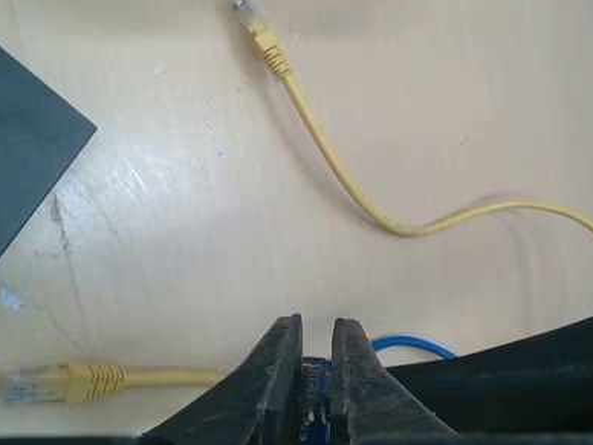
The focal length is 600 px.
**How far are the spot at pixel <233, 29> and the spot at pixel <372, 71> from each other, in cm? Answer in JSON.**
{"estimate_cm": 9.7}

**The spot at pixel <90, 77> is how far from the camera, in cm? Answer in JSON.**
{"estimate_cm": 25.1}

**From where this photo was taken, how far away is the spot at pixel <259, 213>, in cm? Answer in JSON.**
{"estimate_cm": 29.6}

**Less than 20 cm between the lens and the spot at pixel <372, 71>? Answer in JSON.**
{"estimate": false}

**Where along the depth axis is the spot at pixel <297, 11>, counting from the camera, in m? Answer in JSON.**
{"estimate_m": 0.325}

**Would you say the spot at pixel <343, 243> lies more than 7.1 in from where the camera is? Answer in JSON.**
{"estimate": true}

